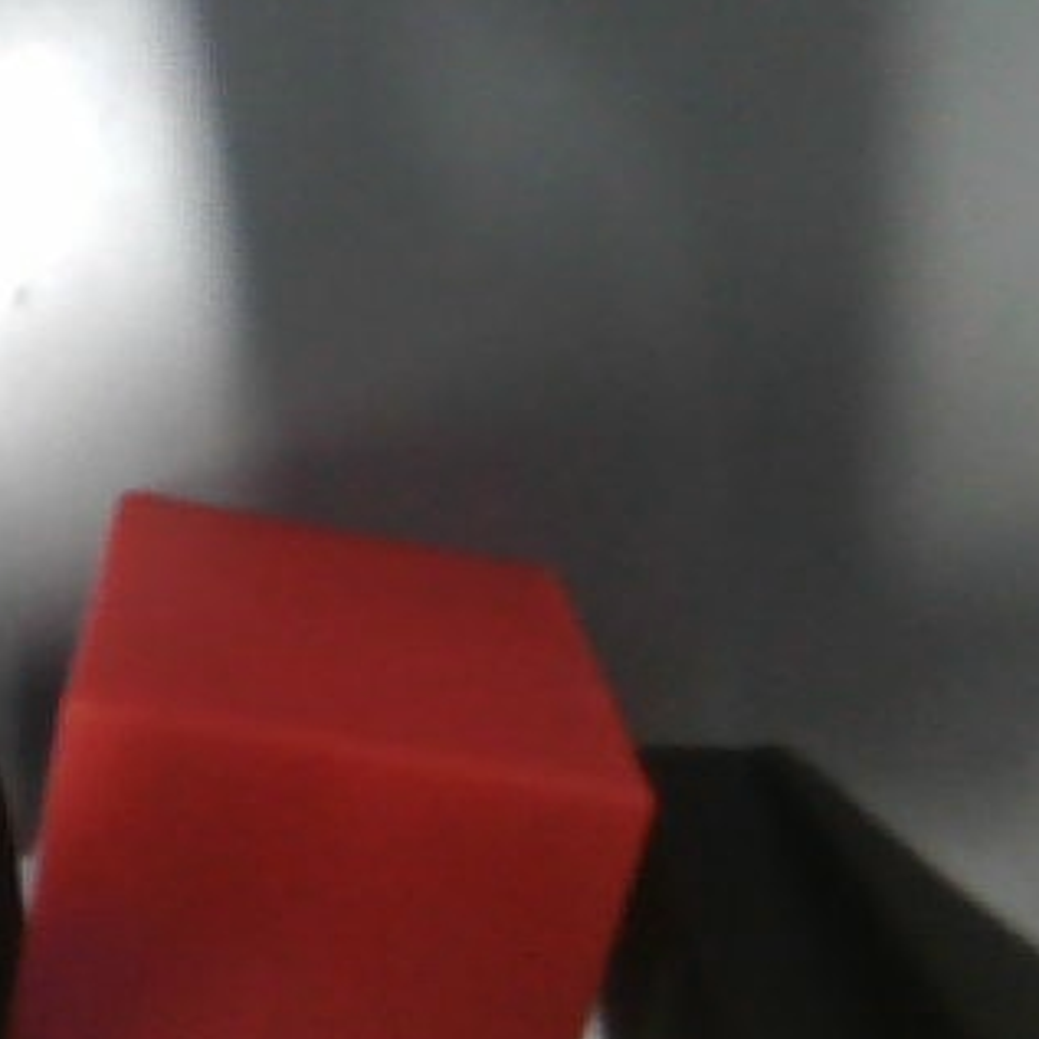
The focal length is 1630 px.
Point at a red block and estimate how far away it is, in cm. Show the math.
Location: (352, 801)
Edge pixels: (44, 836), (610, 930)
Apparent span = sqrt((610 - 44)^2 + (930 - 836)^2) = 574 px
True span: about 3.4 cm
Depth = focal length * true span / apparent span = 1630 * 3.4 / 574 = 9.7 cm
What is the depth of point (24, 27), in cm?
12.0
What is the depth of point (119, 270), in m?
0.124
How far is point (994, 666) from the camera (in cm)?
13.6
